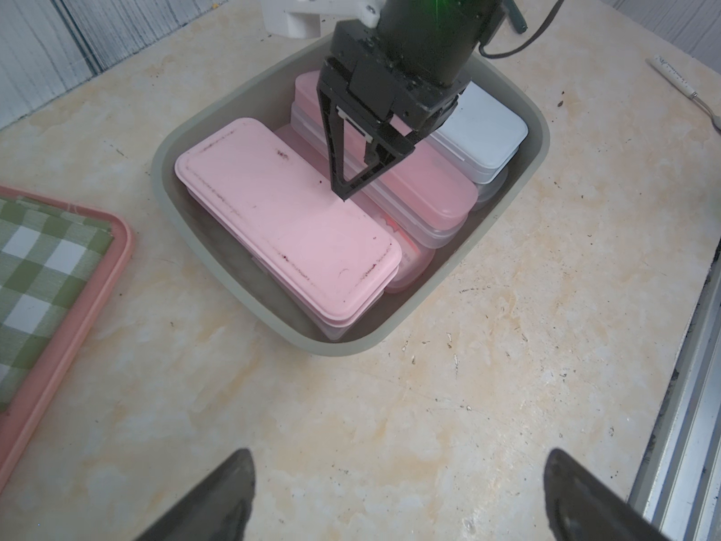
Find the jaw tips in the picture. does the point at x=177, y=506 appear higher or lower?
lower

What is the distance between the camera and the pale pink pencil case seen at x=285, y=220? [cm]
25.5

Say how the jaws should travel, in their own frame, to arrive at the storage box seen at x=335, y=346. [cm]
left 3.9; down 5.3; forward 11.8

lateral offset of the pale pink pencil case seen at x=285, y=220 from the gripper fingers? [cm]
left 8.7

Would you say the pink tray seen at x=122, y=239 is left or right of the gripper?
left

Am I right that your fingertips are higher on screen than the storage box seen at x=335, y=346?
no

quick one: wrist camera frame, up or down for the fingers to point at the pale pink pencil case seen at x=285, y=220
up

